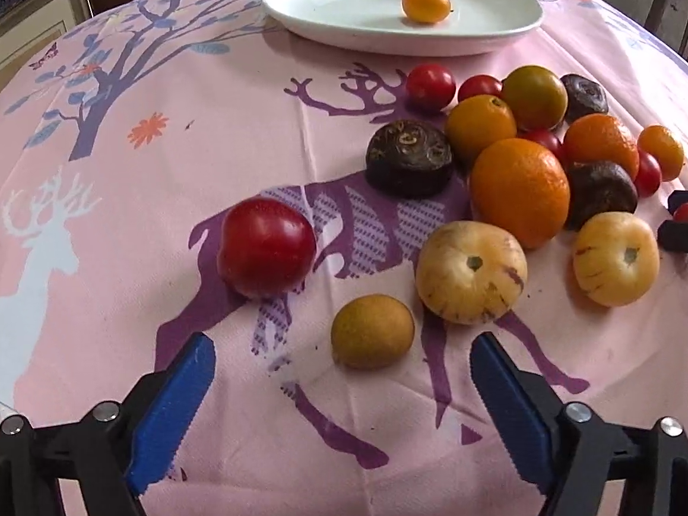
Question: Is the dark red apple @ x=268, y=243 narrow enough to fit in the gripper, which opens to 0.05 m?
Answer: yes

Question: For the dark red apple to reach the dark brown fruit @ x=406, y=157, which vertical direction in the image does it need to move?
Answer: up

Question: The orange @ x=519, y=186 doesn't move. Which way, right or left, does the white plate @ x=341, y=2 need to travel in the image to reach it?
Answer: right

